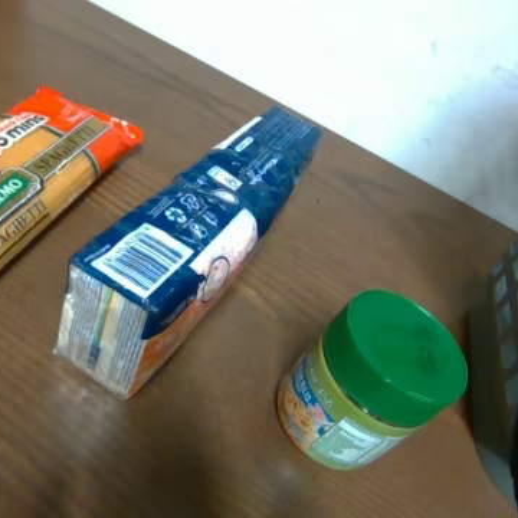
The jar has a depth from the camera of 21.5 centimeters.
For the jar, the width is 6.2 centimeters.
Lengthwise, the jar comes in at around 10.0 centimeters.
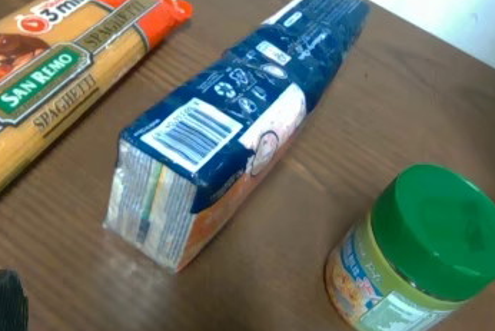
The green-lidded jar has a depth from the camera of 21.1 centimeters.
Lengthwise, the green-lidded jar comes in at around 9.9 centimeters.
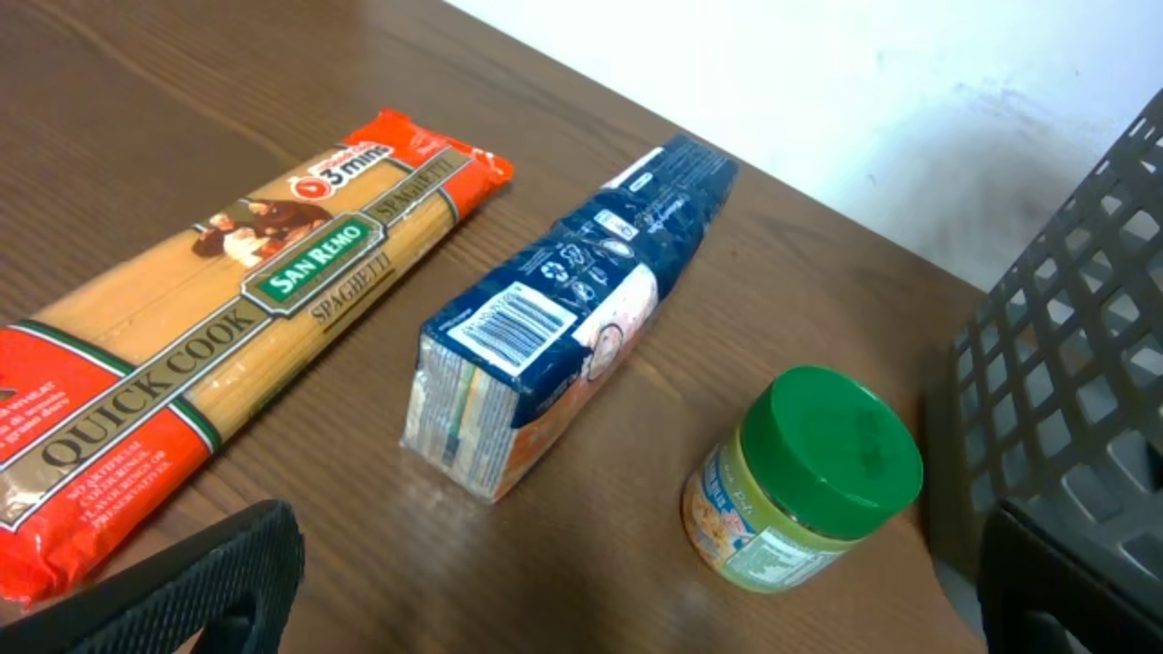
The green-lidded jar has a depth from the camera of 21.5 centimeters.
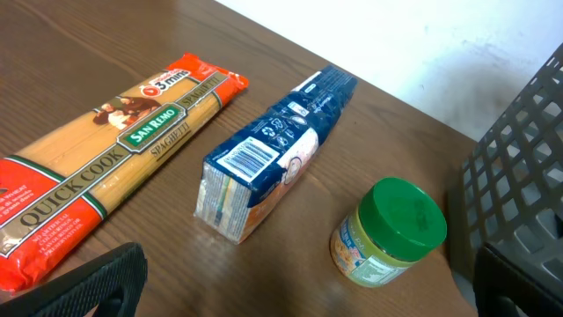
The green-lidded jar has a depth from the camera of 21.5 centimeters.
